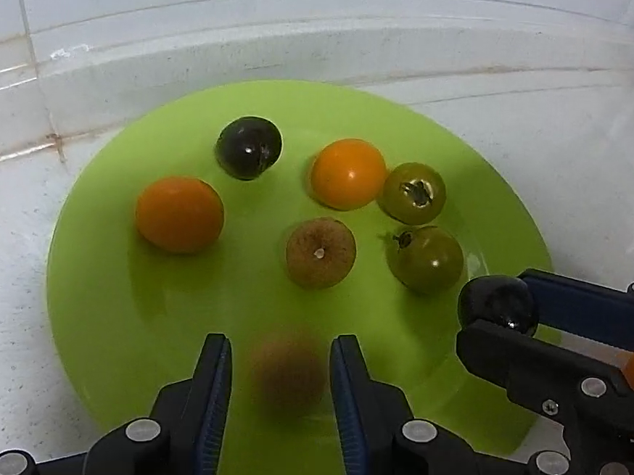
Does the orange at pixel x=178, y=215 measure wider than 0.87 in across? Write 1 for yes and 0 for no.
1

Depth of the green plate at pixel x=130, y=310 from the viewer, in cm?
15.5

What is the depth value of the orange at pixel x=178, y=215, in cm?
16.5

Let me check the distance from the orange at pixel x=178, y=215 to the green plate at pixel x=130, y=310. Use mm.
40

